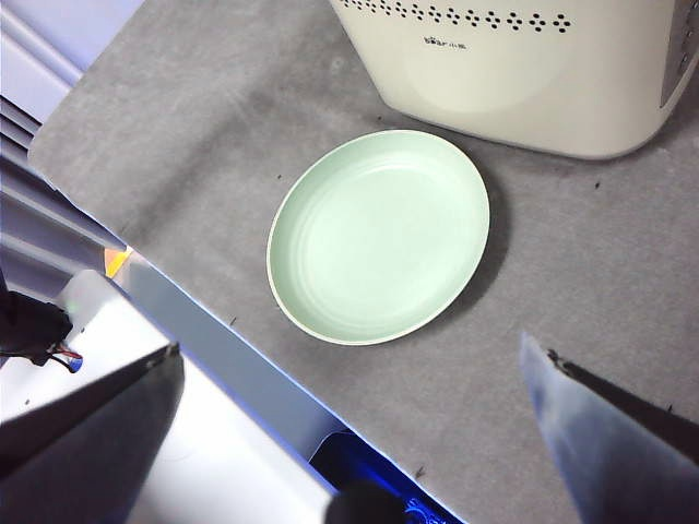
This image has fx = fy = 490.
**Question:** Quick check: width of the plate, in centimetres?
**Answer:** 19.8 cm

